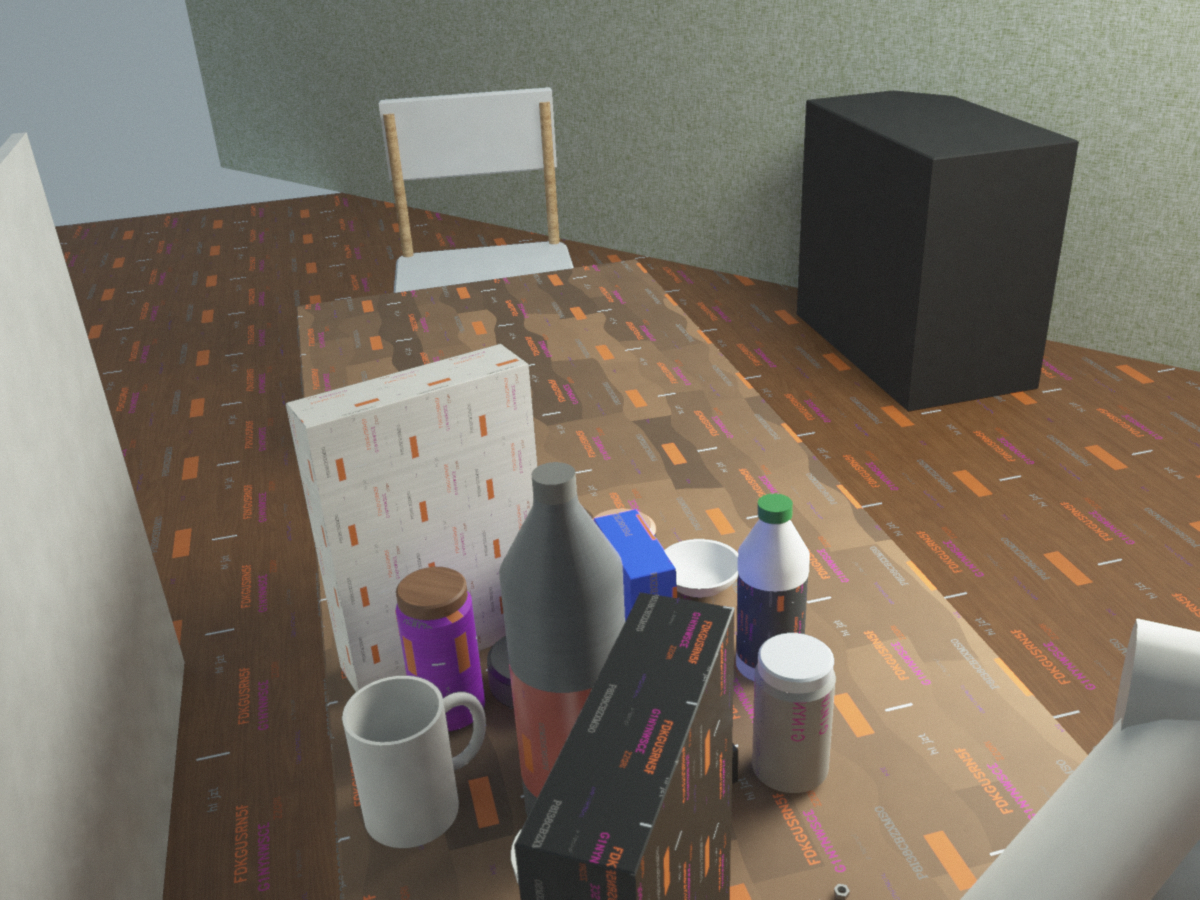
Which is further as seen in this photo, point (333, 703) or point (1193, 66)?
point (1193, 66)

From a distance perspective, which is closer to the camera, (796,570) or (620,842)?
(620,842)

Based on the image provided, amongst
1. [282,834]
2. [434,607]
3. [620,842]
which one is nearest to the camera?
[620,842]

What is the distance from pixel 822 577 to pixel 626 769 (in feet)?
2.144

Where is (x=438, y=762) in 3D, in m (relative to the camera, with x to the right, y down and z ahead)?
(-0.124, 0.240, 0.848)

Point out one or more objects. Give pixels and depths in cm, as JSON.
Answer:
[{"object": "bowl", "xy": [703, 567], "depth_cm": 116.6}, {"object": "box", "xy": [415, 493], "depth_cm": 95.8}]

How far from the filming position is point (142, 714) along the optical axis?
1.768 metres

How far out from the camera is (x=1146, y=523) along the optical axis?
244.6 cm

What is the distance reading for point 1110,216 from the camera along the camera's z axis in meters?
3.053

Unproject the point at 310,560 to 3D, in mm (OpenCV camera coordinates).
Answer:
(-649, 248, 2473)

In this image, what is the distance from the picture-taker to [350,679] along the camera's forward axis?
1033 millimetres

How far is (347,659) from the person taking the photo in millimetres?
1017

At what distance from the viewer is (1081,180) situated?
3061 millimetres

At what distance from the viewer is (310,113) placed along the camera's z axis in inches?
195.56

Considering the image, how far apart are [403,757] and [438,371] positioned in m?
0.328

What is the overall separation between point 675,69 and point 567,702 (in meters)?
3.276

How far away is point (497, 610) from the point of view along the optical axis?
3.483ft

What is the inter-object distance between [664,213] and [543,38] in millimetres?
771
